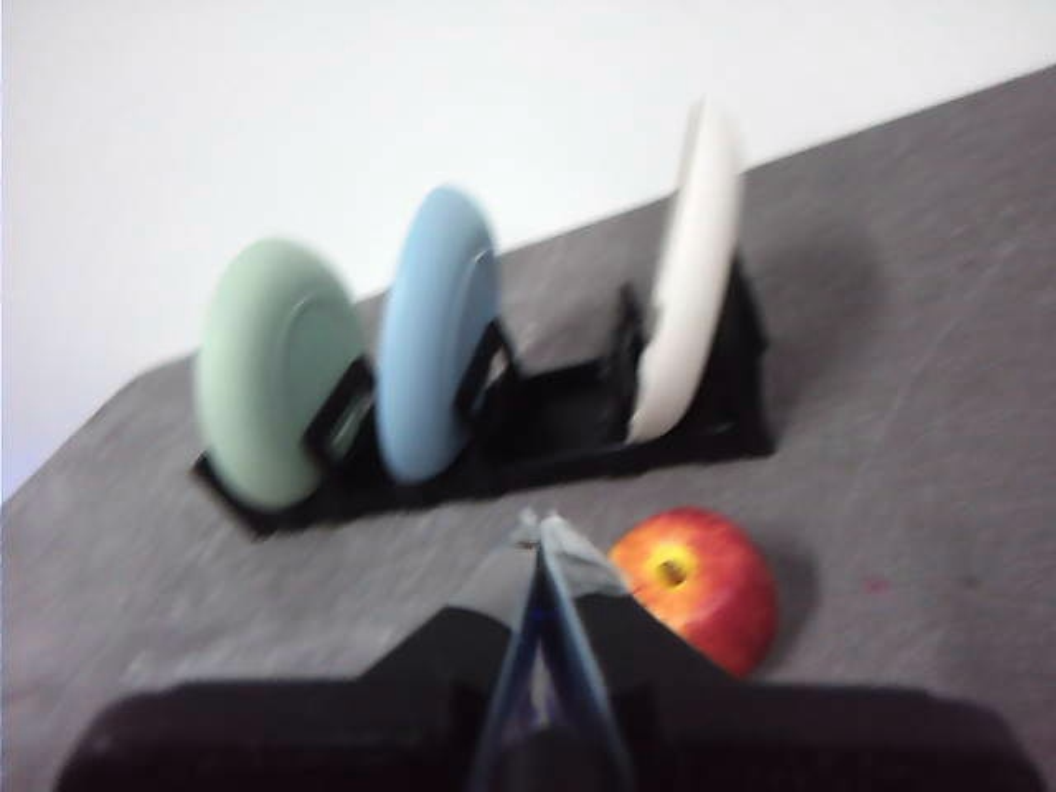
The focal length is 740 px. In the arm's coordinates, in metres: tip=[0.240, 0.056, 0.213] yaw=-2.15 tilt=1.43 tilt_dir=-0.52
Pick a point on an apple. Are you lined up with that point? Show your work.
Apple: pixel (702, 583)
Spot straight below the gripper: below the picture
Gap right in the picture: about 0.016 m
Gap up in the picture: about 0.117 m
Picture right, in the arm's axes = (cos(yaw), sin(yaw)) = (cos(-2.15), sin(-2.15)) = (-0.547, -0.837)
Picture up, in the arm's axes = (-sin(yaw), cos(yaw)) = (0.837, -0.547)
Move = gap right * picture right + gap up * picture up = 0.016 * (-0.547, -0.837) + 0.117 * (0.837, -0.547) = (0.089, -0.077) m
Target = tip + move = (0.240, 0.056) + (0.089, -0.077) = (0.329, -0.021) m
Length of the move = sqrt(0.089^2 + (-0.077)^2) = 0.118 m
Lined up (within 0.02 m)? 0.118 >= 0.02, so no
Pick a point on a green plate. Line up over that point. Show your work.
Green plate: pixel (273, 372)
Spot straight below the gripper: below the picture
Gap right in the picture: about -0.204 m
Gap up in the picture: about 0.312 m
Picture right, in the arm's axes = (cos(yaw), sin(yaw)) = (cos(-2.15), sin(-2.15)) = (-0.547, -0.837)
Picture up, in the arm's axes = (-sin(yaw), cos(yaw)) = (0.837, -0.547)
Move = gap right * picture right + gap up * picture up = -0.204 * (-0.547, -0.837) + 0.312 * (0.837, -0.547) = (0.373, 0.000) m
Target = tip + move = (0.240, 0.056) + (0.373, 0.000) = (0.613, 0.056) m
Length of the move = sqrt(0.373^2 + 0.000^2) = 0.373 m
Lined up already (within 0.02 m)? 0.373 >= 0.02, so no
